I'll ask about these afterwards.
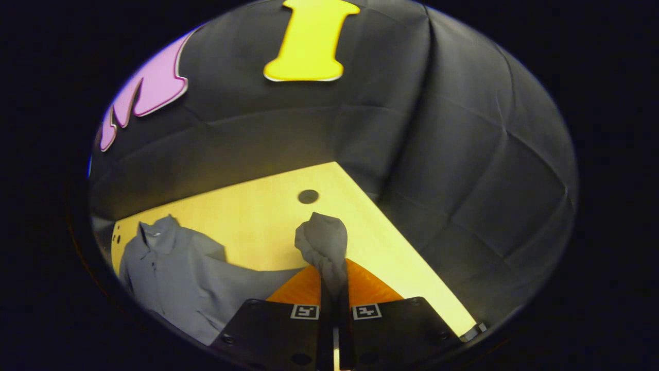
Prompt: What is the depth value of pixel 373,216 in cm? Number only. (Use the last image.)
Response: 33.4

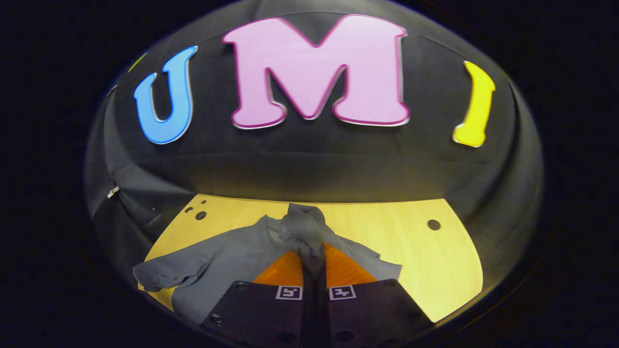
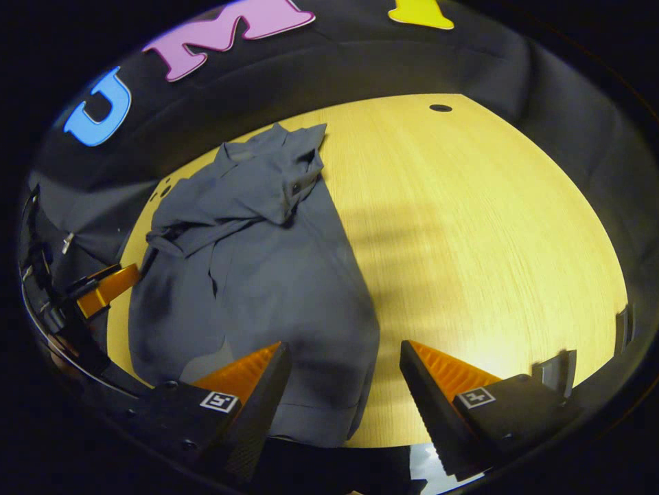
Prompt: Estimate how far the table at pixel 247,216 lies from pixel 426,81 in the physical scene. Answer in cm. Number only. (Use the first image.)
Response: 67.5

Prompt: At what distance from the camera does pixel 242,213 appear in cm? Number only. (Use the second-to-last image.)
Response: 51.0

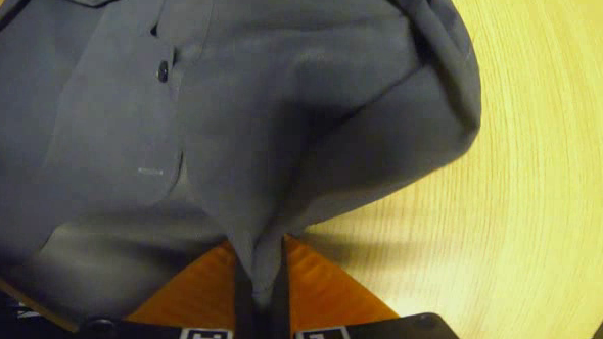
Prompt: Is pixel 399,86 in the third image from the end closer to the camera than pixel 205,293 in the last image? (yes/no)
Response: no

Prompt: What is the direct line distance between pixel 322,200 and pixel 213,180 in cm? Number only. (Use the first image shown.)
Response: 32.9

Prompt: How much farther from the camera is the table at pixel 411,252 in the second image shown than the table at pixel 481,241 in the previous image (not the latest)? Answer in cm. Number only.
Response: 10.6

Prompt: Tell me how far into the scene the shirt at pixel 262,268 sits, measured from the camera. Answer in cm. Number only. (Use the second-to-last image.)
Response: 26.8

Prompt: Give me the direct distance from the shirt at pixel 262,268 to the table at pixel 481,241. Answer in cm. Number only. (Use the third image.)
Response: 26.7

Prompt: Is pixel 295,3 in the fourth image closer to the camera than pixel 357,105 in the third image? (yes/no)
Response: yes

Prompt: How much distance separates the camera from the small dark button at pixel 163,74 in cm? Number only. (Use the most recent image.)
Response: 18.6

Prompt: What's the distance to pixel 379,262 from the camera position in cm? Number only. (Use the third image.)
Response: 23.1

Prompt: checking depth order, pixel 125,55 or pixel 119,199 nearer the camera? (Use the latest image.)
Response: pixel 119,199

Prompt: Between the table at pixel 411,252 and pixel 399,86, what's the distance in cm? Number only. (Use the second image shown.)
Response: 45.0

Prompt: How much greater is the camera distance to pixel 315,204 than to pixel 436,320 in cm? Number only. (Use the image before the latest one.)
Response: 10.6

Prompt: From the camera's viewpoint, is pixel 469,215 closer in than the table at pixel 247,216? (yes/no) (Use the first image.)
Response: no

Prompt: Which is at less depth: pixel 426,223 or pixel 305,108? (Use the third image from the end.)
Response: pixel 305,108

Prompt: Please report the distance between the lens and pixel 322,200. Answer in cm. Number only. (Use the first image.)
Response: 37.9

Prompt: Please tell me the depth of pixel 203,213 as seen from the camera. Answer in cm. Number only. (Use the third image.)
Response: 32.7

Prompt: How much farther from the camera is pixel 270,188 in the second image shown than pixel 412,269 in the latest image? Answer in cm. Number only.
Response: 33.0

